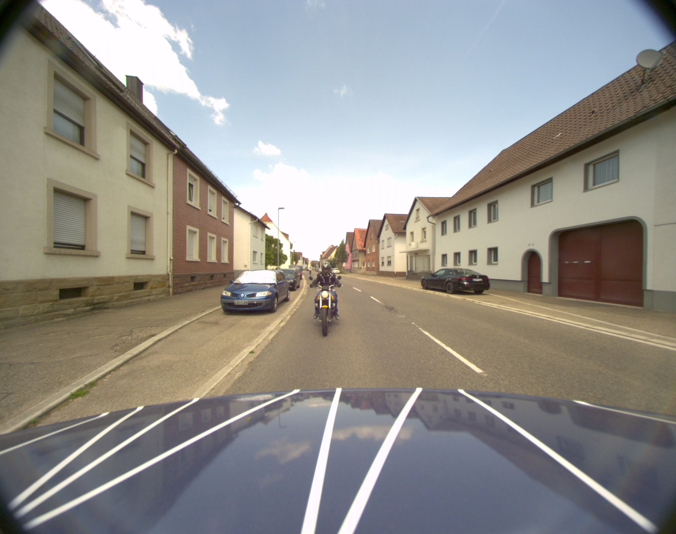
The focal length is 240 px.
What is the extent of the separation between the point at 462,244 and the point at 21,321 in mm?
20466

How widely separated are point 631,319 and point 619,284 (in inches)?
98.7

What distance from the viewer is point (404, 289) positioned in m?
17.3

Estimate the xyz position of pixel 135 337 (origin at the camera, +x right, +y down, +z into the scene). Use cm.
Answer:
(-459, 153, 535)

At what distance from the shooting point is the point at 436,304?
398 inches

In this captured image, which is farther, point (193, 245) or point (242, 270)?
point (242, 270)

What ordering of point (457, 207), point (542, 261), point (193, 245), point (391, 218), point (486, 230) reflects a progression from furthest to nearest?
point (391, 218)
point (457, 207)
point (486, 230)
point (193, 245)
point (542, 261)

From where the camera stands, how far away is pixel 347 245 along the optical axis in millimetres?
70595

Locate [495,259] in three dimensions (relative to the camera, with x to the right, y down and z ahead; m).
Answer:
(9.65, -0.60, 14.63)

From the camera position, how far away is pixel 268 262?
32.7 metres

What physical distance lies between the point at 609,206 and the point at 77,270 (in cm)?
1712

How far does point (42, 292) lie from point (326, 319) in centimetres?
689

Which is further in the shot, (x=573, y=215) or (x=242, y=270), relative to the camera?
(x=242, y=270)

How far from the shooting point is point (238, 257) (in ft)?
80.6

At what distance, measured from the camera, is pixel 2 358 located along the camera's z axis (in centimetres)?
396

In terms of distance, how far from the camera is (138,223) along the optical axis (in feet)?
30.1

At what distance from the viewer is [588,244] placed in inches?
373

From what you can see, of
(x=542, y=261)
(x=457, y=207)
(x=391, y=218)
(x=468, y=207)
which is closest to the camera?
(x=542, y=261)

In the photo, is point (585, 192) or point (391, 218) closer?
point (585, 192)

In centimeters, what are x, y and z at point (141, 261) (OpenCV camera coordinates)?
(-749, -32, 900)

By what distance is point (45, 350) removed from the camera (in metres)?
4.38

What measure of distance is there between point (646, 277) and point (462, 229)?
10552mm

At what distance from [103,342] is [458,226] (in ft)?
65.8
